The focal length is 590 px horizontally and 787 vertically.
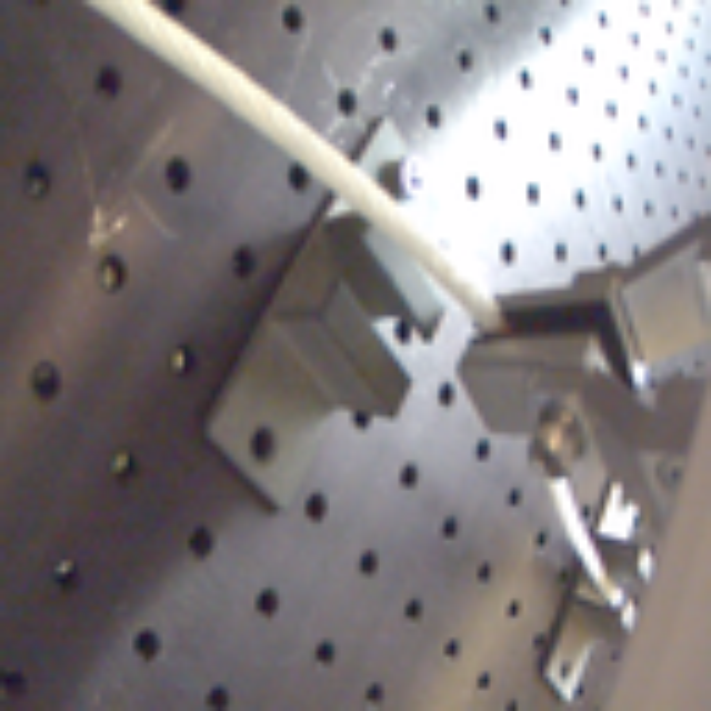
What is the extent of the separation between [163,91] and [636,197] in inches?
9.14

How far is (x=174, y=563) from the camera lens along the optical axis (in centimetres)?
13.6

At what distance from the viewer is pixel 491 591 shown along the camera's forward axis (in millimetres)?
207

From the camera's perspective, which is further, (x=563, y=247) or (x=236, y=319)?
(x=563, y=247)

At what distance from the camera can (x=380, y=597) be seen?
0.574 feet

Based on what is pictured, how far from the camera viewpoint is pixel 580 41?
0.237 m

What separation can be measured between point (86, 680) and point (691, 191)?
0.358 metres

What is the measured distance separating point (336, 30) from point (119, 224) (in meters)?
0.076

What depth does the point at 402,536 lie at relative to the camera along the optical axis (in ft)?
0.590

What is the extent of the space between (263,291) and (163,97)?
45 mm

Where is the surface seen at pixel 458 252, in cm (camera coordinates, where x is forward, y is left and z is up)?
(19.1, -3.2, 2.7)

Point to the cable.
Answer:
(252,119)

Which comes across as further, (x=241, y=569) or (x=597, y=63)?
(x=597, y=63)

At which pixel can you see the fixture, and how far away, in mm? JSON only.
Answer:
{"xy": [313, 358], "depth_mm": 146}

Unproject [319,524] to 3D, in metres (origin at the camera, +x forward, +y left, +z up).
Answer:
(0.161, 0.012, -0.035)

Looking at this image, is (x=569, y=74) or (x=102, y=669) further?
(x=569, y=74)

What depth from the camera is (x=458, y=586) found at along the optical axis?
196 mm

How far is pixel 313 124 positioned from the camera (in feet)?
0.513

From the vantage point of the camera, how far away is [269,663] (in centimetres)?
15.2
